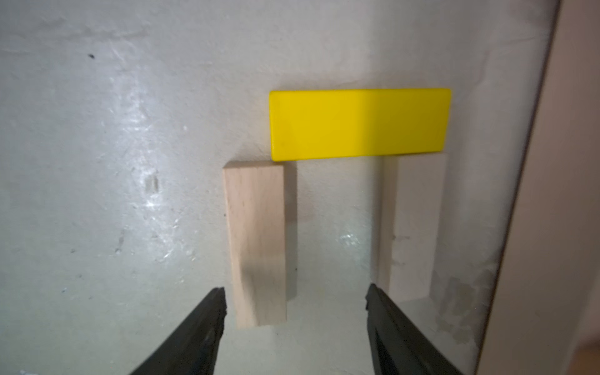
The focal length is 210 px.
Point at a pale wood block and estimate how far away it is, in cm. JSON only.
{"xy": [413, 173], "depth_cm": 11.4}
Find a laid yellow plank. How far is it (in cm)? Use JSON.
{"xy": [326, 122], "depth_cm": 10.0}
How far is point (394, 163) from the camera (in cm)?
11.4
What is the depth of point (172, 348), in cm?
6.3
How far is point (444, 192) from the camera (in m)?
0.137
